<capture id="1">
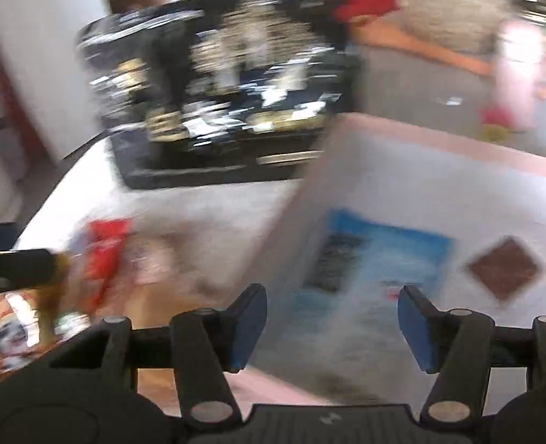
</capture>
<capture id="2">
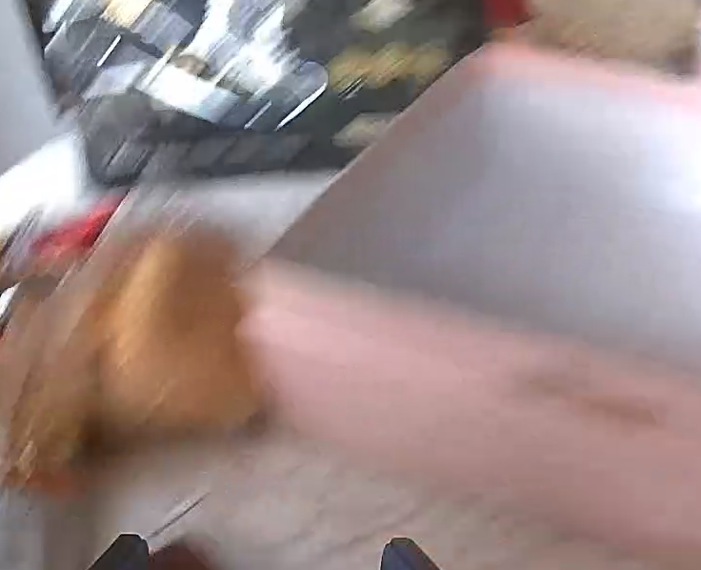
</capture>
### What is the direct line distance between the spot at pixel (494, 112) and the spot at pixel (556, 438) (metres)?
About 0.205 m

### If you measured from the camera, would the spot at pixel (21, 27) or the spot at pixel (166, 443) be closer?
The spot at pixel (166, 443)

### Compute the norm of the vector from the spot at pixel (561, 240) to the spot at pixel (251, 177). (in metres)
About 0.166 m

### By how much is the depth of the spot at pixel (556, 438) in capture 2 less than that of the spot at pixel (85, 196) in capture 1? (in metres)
0.231 m

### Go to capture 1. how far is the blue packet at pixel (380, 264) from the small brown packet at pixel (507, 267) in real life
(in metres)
About 0.093 m

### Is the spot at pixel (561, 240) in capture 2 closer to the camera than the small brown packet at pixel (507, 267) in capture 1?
No

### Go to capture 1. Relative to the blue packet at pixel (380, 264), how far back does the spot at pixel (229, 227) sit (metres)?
About 0.069 m

